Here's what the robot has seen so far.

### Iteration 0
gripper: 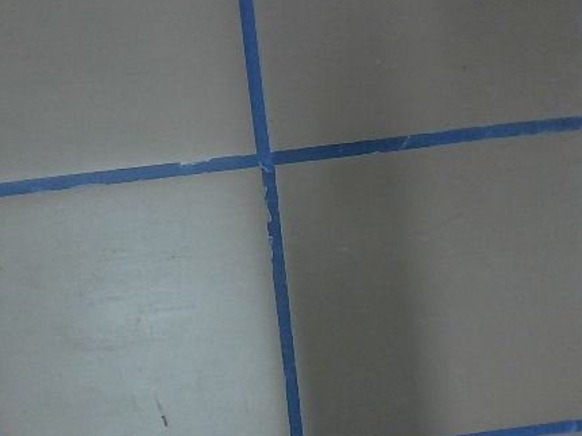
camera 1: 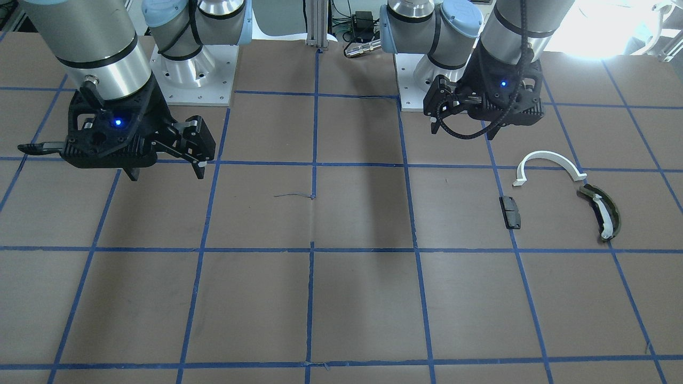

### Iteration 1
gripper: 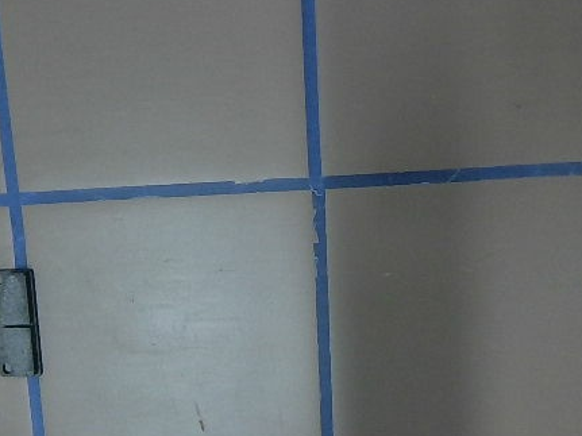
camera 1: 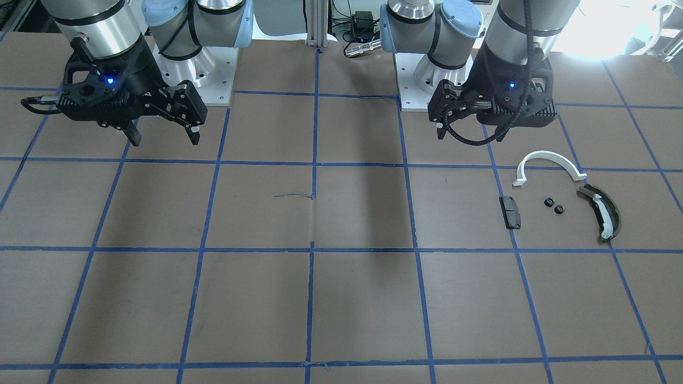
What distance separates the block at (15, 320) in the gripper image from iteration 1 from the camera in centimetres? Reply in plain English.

Roughly 48.9 cm.

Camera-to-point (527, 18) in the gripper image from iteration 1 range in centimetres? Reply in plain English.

47.1 cm from the camera.

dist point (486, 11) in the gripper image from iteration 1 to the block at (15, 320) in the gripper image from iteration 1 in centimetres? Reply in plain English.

Looks like 43.1 cm.

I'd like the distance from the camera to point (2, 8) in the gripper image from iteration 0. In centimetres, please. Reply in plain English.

44.2 cm from the camera.

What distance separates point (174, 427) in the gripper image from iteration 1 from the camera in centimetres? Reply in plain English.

50.7 cm.

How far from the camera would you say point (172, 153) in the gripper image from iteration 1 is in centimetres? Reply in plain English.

I'd say 48.4 cm.

